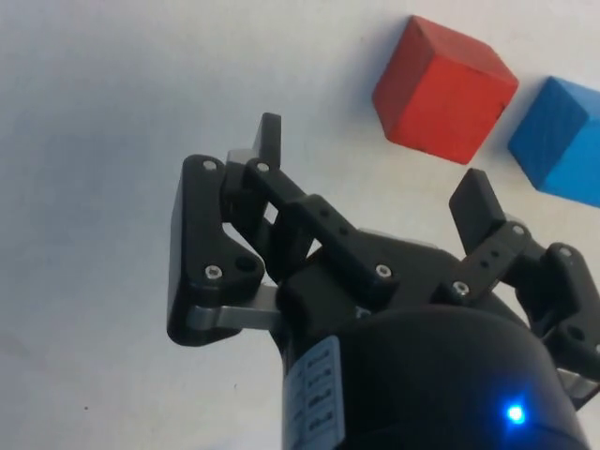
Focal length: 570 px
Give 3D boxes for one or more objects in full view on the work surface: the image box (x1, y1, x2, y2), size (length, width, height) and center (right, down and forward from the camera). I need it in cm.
- red block: [373, 16, 518, 164]; [5.1, 4.9, 5.2]; [7.2, -7.3, 30.2] cm

